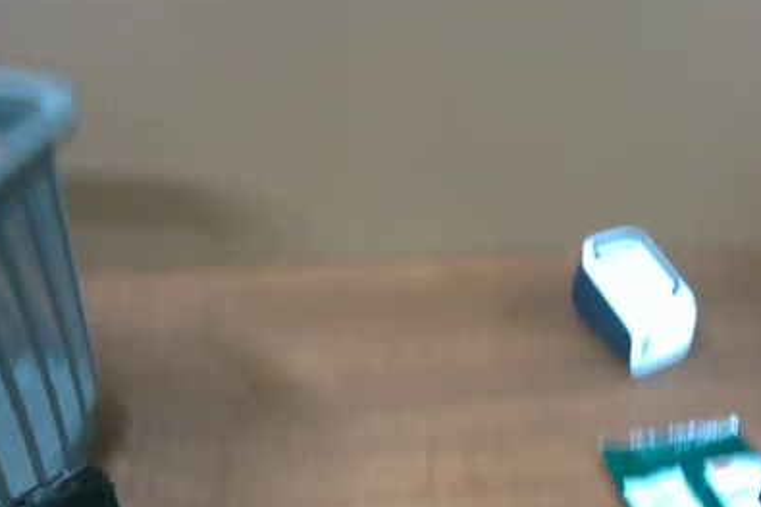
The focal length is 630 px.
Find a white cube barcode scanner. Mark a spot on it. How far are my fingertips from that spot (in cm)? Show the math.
Where the fingertips would meet: at (436, 496), depth ≈ 9.5 cm
White cube barcode scanner: at (636, 303), depth ≈ 60.9 cm
Forward = object depth - fingertip depth = 60.9 - 9.5 = 51.4 cm
Right of the fingertips ≈ 18.9 cm
Down from the fingertips ≈ -0.6 cm
Total distance = sqrt(forward^2 + right^2 + down^2) = sqrt(51.4^2 + 18.9^2 + (-0.6)^2) = 54.8 cm
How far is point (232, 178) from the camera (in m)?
0.68
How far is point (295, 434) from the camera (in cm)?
54.4
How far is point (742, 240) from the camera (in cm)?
83.3
